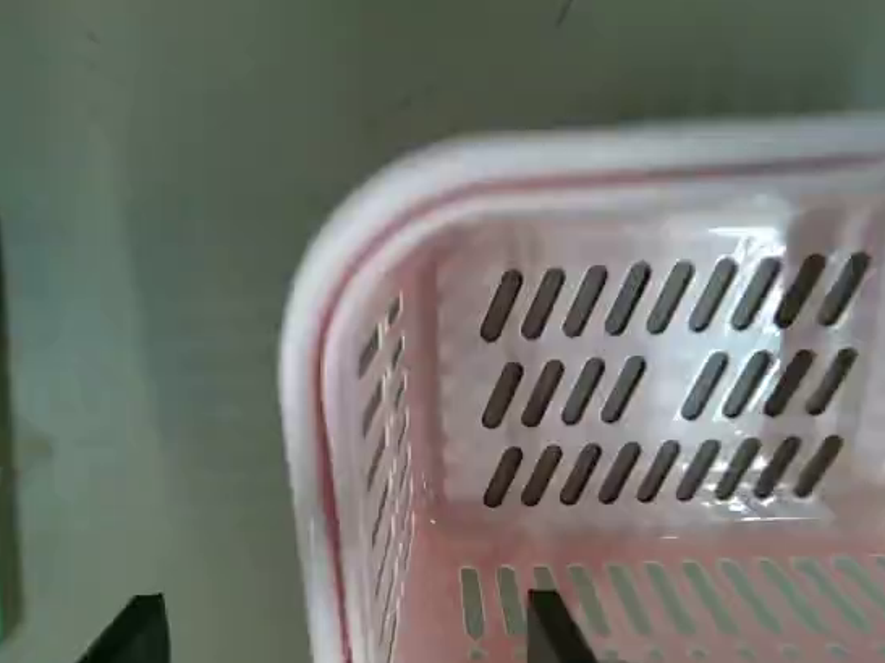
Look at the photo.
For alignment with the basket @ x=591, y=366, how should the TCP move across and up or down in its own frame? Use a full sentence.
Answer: Depth aside, aligning with the basket @ x=591, y=366 needs a move of 0.101 meters right and 0.045 meters up.
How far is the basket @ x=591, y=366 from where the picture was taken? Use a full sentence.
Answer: Measured from the camera, the basket @ x=591, y=366 is 0.285 meters away.
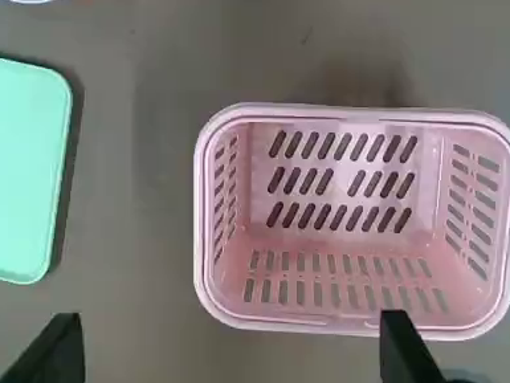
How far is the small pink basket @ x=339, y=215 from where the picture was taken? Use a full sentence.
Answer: Measured from the camera, the small pink basket is 0.589 meters away.
